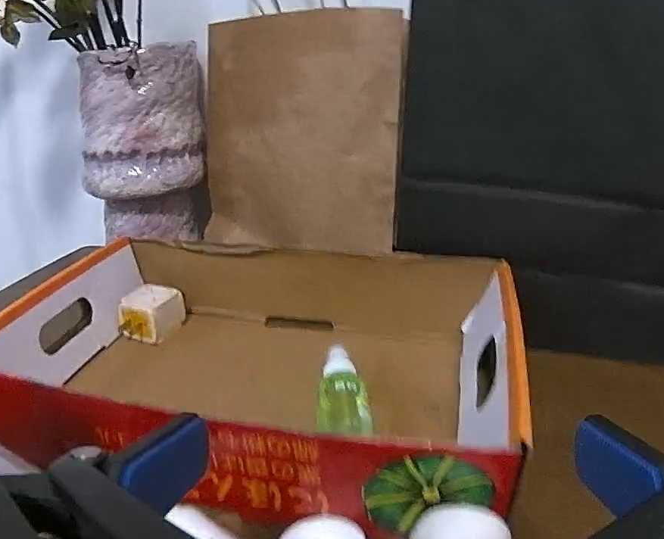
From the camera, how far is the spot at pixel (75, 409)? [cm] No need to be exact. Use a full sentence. In this image, the depth of the spot at pixel (75, 409) is roughly 26 centimeters.
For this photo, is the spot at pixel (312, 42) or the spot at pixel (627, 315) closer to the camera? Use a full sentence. In the depth comparison of the spot at pixel (312, 42) and the spot at pixel (627, 315), the closer one is the spot at pixel (627, 315).
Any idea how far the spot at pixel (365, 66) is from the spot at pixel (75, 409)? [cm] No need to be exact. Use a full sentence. From the spot at pixel (365, 66) to the spot at pixel (75, 409) it is 36 centimeters.
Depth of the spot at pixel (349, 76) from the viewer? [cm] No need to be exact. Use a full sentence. The spot at pixel (349, 76) is at a depth of 47 centimeters.
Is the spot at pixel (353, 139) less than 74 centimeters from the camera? yes
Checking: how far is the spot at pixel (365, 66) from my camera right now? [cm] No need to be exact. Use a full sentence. Along the camera's viewing axis, the spot at pixel (365, 66) is 47 centimeters out.
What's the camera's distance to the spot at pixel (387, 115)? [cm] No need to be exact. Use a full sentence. The range from the camera to the spot at pixel (387, 115) is 47 centimeters.
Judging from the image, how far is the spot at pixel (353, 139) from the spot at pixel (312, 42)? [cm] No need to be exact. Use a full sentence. The distance of the spot at pixel (353, 139) from the spot at pixel (312, 42) is about 10 centimeters.
